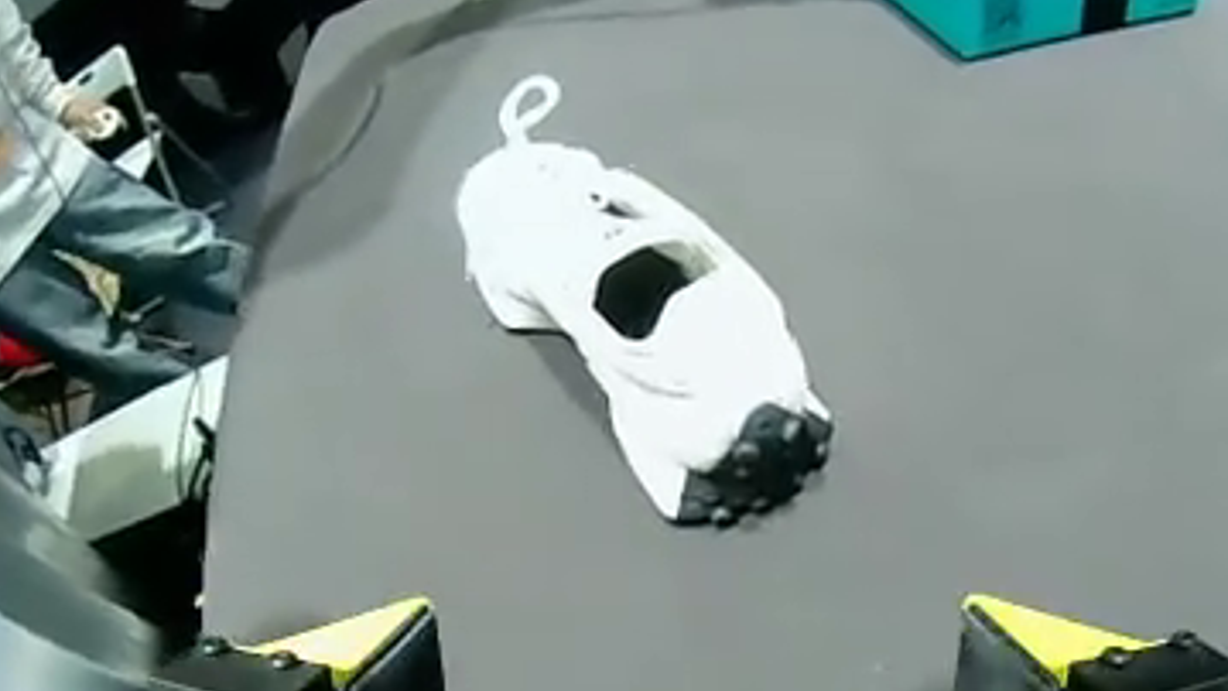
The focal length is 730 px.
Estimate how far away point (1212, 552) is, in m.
0.265
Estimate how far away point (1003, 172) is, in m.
0.437
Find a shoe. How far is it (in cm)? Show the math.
Location: (583, 251)
Edges: (582, 354), (720, 236)
Size in the image = sqrt((720 - 582)**2 + (354 - 236)**2) = 182 px
Physical size ~ 7.9 cm
Distance from the camera = focal length * physical size / size in the image = 730 * 7.9 / 182 = 31.7 cm
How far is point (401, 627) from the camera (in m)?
0.104
